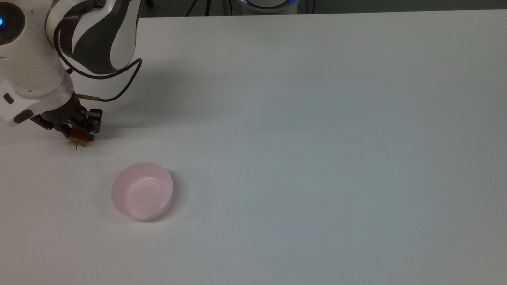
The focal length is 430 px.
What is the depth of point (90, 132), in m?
0.904
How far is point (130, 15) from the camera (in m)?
0.682
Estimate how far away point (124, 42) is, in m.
0.683
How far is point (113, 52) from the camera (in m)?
0.674
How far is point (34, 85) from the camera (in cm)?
68.5
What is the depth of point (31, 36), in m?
0.621
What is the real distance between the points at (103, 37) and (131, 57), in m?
0.064
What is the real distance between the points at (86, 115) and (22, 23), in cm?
25.5
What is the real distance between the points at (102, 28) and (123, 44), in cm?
3.8
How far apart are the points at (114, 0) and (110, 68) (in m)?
0.105
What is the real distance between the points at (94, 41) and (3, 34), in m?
0.114
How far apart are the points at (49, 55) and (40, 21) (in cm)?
5.0
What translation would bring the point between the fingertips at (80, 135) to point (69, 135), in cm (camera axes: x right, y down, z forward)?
-1.9, 0.2, -1.2
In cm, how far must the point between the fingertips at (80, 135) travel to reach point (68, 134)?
2.3
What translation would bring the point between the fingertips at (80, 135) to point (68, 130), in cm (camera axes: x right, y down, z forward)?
-1.8, -0.9, -1.7
